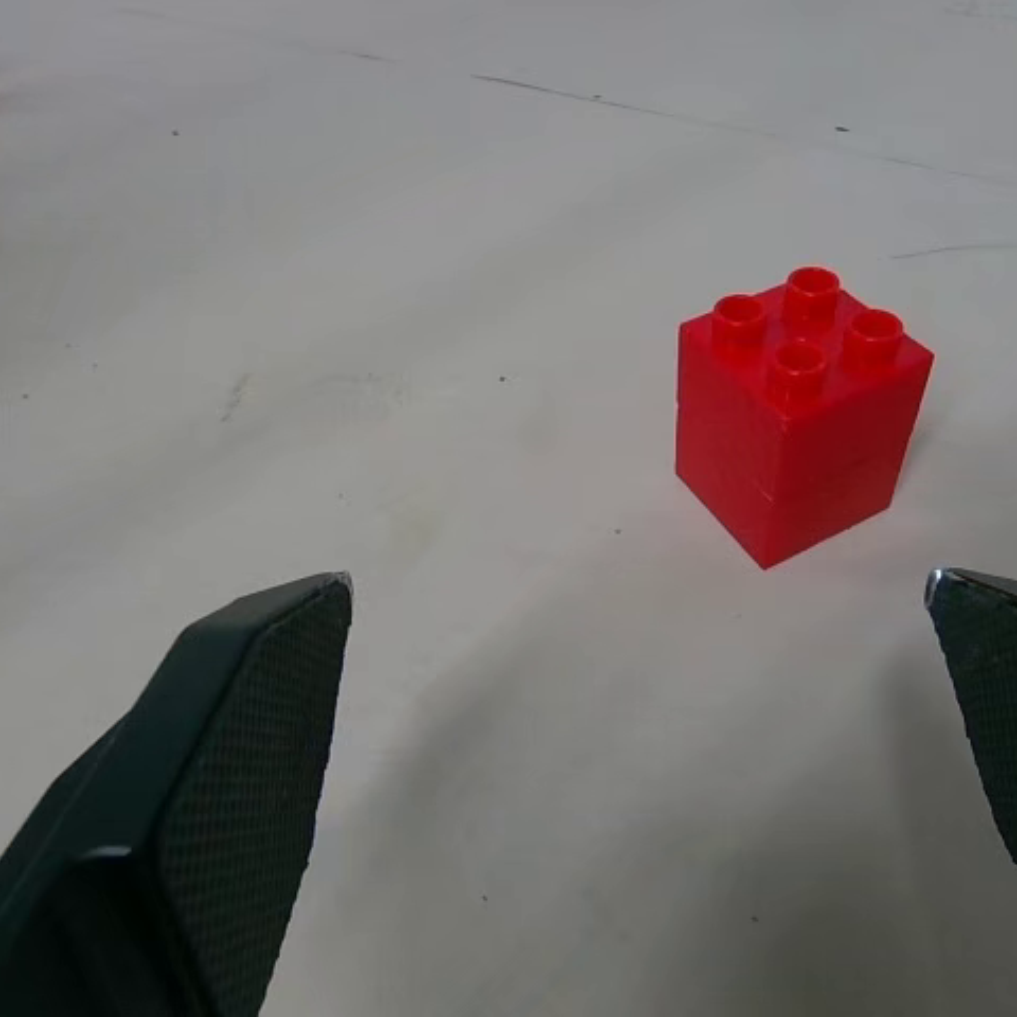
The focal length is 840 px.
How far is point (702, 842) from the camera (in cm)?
11.6
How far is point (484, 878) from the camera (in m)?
0.116
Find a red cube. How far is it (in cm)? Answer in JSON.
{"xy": [804, 439], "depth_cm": 13.0}
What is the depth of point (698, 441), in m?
0.153
